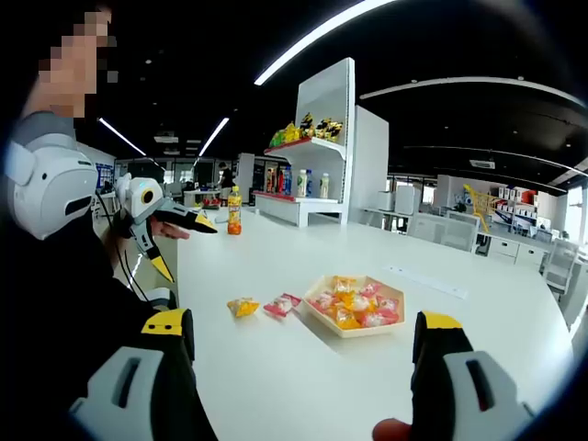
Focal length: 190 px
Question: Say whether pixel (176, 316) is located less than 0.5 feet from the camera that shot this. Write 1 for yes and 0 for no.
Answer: 1

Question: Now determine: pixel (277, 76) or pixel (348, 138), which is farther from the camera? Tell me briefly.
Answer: Pixel (277, 76) is deeper.

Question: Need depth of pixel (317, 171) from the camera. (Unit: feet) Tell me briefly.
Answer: Around 4.6 feet.

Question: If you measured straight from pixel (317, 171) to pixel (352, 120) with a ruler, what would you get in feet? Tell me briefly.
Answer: It comes to 1.5 feet.

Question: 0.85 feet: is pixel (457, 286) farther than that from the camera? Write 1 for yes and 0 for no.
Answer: 1

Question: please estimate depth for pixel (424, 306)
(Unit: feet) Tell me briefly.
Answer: Approximately 1.1 feet.

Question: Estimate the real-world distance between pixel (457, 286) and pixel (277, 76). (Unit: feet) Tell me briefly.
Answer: Straight line: 11.2 feet.

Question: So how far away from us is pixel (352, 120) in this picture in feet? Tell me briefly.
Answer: Close to 4.0 feet.

